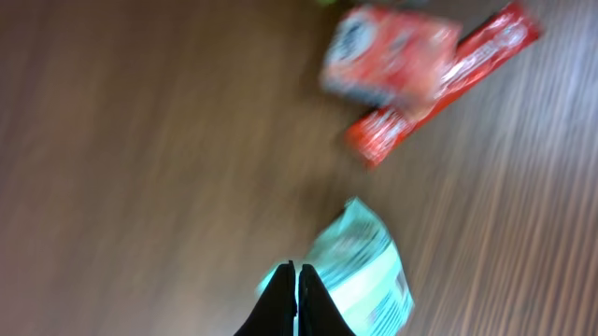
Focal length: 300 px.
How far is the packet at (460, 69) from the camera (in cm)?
21.9
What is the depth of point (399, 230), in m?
0.23
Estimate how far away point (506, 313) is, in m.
0.22
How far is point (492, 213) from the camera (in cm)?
22.0
